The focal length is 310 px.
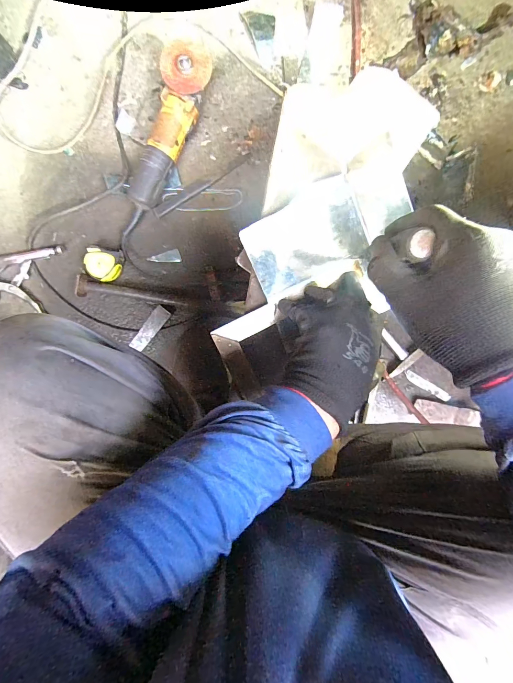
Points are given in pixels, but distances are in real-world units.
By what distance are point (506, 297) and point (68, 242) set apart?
0.728 metres

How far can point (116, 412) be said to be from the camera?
28.3cm

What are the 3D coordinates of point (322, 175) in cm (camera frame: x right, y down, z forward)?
(8.2, -20.4, 38.0)

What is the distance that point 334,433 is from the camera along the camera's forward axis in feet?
0.955

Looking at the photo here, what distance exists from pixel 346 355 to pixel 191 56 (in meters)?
0.587

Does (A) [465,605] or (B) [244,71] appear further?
(B) [244,71]

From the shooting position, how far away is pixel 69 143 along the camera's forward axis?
624 mm

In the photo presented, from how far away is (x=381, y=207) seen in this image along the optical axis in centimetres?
38.6

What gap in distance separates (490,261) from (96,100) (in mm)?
757

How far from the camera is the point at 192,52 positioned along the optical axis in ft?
1.727

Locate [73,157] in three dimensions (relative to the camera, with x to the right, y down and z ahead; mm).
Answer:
(-373, -376, 629)

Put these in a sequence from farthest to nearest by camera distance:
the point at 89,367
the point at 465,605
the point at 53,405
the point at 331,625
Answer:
the point at 465,605 → the point at 89,367 → the point at 53,405 → the point at 331,625

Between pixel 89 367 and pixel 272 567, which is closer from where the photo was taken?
pixel 272 567

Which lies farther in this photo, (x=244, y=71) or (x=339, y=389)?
(x=244, y=71)

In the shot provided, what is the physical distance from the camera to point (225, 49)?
2.024ft

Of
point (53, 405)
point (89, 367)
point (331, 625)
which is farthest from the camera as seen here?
point (89, 367)

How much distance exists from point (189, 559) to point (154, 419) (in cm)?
14.0

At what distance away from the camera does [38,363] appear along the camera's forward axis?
24.4 centimetres

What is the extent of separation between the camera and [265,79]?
628 mm

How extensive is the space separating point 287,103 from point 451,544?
1.693 ft

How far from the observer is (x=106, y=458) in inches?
10.61

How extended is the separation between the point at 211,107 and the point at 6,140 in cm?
41.2

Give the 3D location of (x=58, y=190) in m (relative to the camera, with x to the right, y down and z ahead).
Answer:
(-0.406, -0.310, 0.632)
